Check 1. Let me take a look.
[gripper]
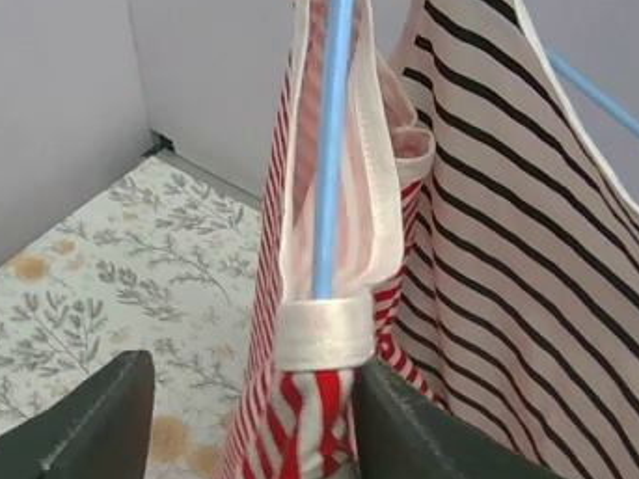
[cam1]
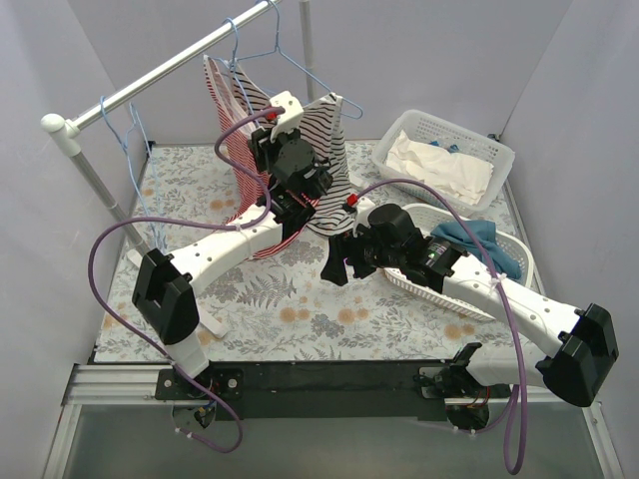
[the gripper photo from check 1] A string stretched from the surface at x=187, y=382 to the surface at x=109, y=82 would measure 33.7 cm.
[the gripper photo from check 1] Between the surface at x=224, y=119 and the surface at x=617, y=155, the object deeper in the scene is the surface at x=224, y=119.
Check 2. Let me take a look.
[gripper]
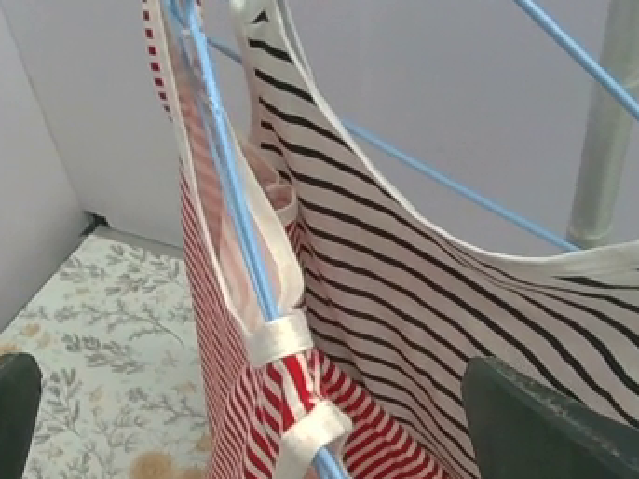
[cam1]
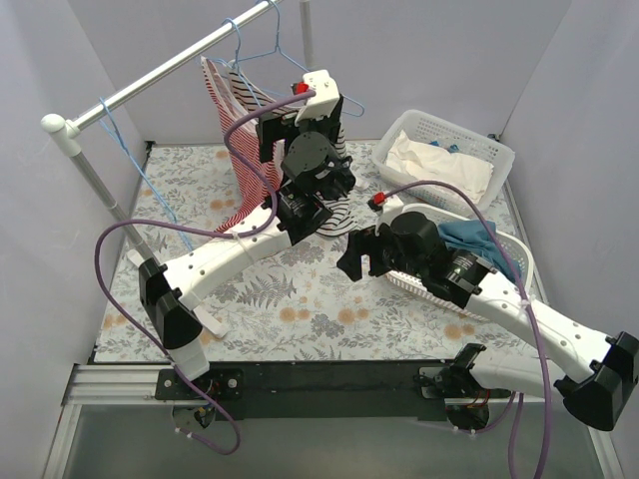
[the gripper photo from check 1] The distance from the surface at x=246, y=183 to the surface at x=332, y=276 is 63.3 cm.
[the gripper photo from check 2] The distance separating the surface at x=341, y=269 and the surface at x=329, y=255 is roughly 1.1 cm.
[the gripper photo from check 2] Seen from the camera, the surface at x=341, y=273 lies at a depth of 42.7 cm.
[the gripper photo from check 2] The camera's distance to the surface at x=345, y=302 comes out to 44.2 cm.
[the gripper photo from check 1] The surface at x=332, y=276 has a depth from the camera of 13.6 cm.
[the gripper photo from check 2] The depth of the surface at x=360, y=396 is 51.3 cm.
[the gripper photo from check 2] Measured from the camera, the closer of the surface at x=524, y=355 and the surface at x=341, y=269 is the surface at x=524, y=355.
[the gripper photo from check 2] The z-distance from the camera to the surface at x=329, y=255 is 42.5 cm.
